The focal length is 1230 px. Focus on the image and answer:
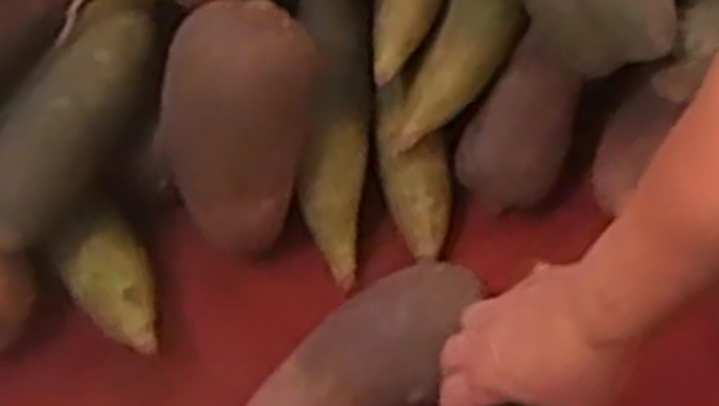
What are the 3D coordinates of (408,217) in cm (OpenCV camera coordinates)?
(3.1, 0.9, 77.7)

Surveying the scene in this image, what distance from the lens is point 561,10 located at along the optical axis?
775mm

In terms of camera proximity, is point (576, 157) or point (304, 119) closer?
point (304, 119)

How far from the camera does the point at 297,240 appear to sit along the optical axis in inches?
31.44

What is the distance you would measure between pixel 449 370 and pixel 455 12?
0.25 m

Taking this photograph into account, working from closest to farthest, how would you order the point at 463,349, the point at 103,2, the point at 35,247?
the point at 463,349 → the point at 35,247 → the point at 103,2

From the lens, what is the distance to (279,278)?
787 mm

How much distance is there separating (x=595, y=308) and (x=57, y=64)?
39.6 cm

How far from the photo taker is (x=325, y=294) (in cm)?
77.9

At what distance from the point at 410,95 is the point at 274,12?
0.11 m

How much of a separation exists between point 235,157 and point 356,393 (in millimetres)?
160

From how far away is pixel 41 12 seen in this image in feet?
2.63

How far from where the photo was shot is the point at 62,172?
73.0 cm

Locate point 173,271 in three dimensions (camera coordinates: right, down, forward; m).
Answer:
(-0.116, 0.043, 0.781)

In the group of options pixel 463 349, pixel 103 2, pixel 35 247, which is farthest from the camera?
pixel 103 2

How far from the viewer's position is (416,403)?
0.70 meters

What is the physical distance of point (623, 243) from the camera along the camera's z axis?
52.3cm

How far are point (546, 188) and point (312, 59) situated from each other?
0.591ft

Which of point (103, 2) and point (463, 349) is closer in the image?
point (463, 349)

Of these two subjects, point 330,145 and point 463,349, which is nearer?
point 463,349

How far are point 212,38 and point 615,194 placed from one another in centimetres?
26.7

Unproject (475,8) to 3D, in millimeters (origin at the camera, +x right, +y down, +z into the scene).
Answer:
(74, -124, 782)

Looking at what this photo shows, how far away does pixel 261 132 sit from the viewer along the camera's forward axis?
0.74m
